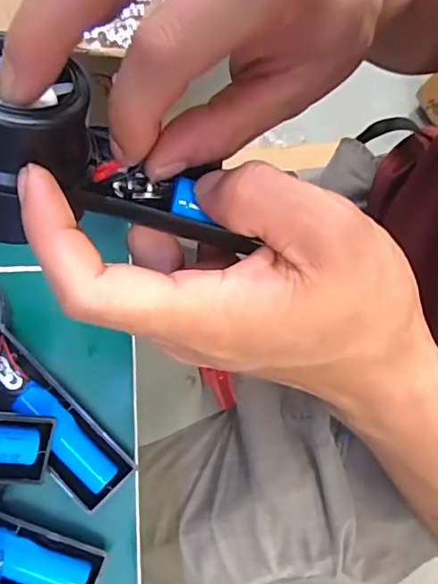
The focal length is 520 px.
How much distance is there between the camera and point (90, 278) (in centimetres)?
15.7

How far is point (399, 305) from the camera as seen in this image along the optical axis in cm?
18.3

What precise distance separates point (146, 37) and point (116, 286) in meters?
0.072

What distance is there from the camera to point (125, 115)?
0.172 m

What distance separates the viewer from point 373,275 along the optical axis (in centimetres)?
17.6

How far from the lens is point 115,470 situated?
0.897ft

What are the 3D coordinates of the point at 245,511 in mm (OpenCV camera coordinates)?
(21, 187, 428)

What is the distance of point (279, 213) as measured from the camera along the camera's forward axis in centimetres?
17.3

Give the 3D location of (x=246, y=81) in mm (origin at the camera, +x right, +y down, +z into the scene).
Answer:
(8, -74, 194)

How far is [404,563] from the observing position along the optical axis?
0.428 m

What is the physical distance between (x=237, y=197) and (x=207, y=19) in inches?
2.03

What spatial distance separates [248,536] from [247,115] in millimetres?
371

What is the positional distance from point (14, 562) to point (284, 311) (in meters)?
0.198

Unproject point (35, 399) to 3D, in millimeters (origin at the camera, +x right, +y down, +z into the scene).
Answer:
(-101, 60, 272)

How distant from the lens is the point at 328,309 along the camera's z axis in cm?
17.3

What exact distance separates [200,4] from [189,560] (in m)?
0.446

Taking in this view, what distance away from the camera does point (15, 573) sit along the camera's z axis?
0.246 meters
